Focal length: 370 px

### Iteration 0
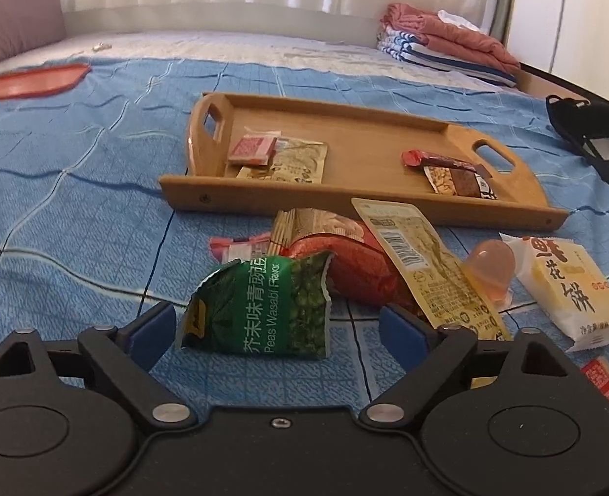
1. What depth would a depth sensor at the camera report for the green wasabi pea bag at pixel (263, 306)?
15.1 cm

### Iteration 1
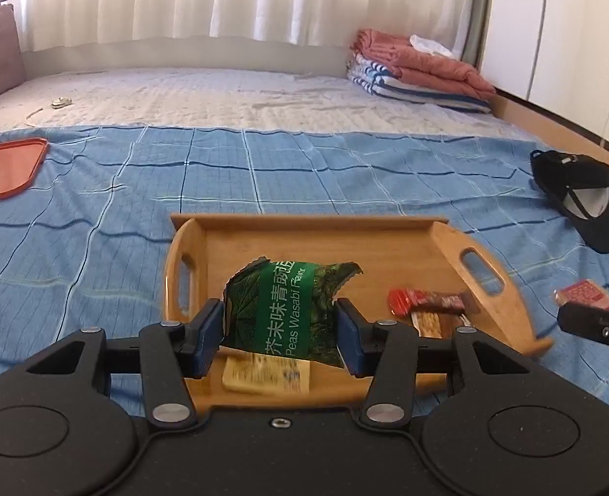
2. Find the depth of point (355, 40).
146.1 cm
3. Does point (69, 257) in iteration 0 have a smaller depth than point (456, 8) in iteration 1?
yes
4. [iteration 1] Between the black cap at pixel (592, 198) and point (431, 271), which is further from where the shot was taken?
the black cap at pixel (592, 198)
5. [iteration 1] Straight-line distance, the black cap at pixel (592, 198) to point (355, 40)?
125.2 cm
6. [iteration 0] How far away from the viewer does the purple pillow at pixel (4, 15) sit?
76.2 cm
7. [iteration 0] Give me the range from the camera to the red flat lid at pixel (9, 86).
48.6 cm
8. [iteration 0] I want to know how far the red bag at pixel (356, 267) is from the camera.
18.0 cm
